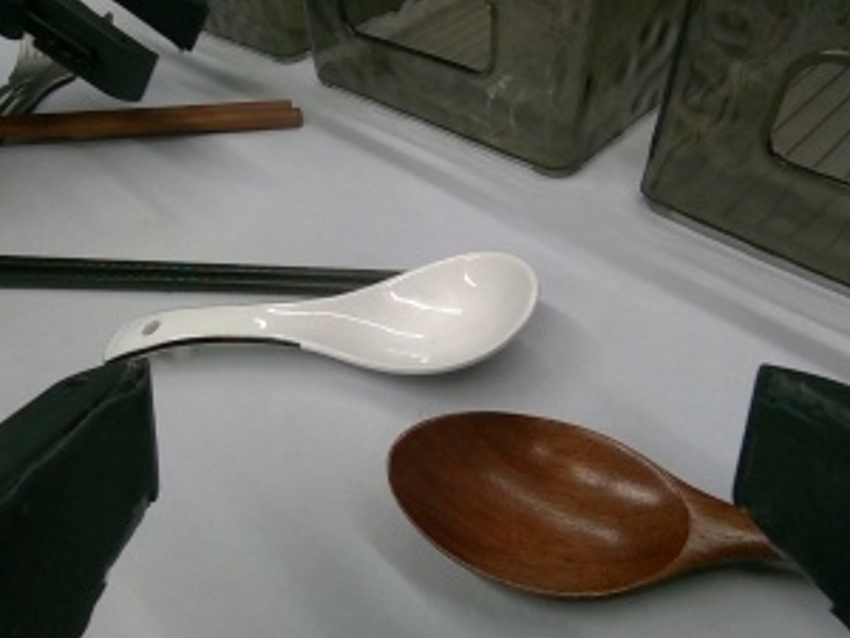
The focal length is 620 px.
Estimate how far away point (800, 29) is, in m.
0.151
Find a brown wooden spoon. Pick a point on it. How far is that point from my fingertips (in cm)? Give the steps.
Where the fingertips would meet: at (430, 370), depth ≈ 11.2 cm
Brown wooden spoon: at (542, 503), depth ≈ 13.6 cm
Forward = object depth - fingertip depth = 13.6 - 11.2 = 2.4 cm
Right of the fingertips ≈ 2.7 cm
Down from the fingertips ≈ 3.1 cm
Straight-line distance = √(forward² + right² + down²) = √(2.4² + 2.7² + 3.1²) = 4.8 cm
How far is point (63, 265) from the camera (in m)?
0.227
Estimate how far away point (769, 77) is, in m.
0.161
